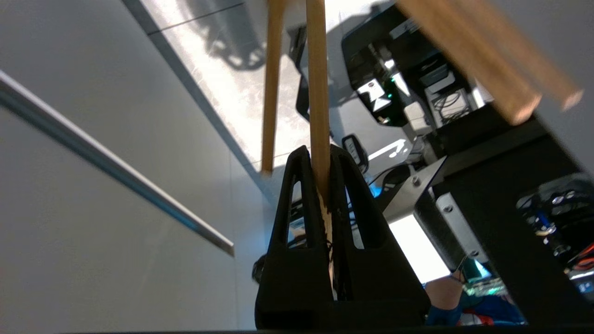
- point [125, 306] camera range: 14.3 in
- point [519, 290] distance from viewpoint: 9.2 in
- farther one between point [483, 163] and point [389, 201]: point [389, 201]
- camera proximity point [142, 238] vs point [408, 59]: point [142, 238]
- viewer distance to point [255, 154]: 46.8 in
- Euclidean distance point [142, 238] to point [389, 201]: 13.7 in
